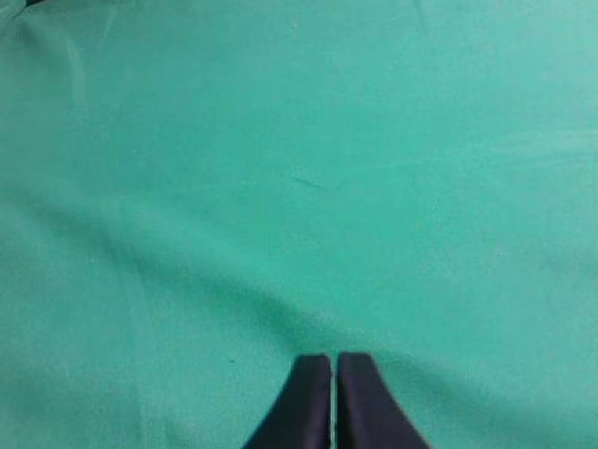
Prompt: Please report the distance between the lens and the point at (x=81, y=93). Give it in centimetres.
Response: 45 cm

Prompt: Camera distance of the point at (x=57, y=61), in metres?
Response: 0.48 m

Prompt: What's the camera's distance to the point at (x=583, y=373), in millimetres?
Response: 260 mm

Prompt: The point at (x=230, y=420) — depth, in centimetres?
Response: 26 cm

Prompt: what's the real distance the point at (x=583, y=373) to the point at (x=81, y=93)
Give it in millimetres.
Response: 348 mm

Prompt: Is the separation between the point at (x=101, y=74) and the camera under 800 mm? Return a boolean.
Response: true

